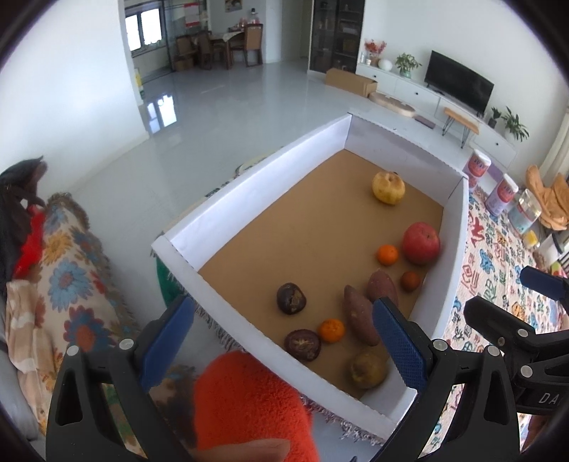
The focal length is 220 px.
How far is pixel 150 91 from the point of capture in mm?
2501

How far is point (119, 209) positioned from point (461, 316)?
1551mm

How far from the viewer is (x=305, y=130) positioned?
62.06 inches

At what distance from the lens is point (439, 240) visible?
0.284 metres

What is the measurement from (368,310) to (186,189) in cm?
118.7

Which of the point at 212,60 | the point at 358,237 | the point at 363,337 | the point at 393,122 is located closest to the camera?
the point at 363,337

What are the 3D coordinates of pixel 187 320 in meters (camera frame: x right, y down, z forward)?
(-0.046, 0.041, 0.094)

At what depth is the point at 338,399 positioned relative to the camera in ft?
0.440

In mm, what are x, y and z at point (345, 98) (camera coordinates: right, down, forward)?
(727, -1560, 2087)

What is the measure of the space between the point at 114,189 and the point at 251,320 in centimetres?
149.1

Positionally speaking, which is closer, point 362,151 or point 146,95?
point 362,151

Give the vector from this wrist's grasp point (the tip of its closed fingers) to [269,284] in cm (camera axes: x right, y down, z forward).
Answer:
(-1.7, 3.3, 16.3)

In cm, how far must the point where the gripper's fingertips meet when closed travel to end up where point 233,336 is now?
7.2

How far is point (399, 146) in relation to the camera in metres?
0.393

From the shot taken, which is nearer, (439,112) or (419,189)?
(419,189)

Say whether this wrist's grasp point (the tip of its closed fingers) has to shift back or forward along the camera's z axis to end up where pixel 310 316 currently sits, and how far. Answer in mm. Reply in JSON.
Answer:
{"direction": "forward", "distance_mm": 138}

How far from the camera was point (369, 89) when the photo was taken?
2.081 m

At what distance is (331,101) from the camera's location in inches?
78.97

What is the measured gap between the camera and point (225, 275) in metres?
0.299

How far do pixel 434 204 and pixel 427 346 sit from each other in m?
0.454

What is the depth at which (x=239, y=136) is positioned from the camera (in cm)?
150.9

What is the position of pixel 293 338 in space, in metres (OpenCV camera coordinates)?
(0.014, 0.120, 0.235)

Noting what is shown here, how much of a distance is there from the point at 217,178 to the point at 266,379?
1194 millimetres

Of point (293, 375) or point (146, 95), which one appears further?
point (146, 95)

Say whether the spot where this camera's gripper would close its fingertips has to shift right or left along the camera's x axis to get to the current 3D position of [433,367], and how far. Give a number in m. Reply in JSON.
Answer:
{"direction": "right", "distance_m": 0.053}

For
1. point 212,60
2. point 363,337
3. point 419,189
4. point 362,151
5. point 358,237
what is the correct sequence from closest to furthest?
point 363,337, point 358,237, point 419,189, point 362,151, point 212,60

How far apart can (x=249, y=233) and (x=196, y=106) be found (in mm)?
2218
